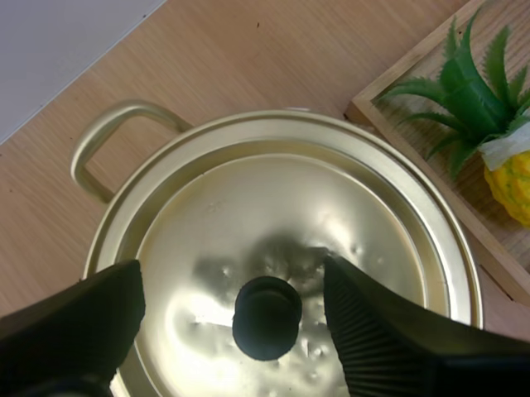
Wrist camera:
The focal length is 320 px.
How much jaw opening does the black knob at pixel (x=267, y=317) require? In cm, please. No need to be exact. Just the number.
2
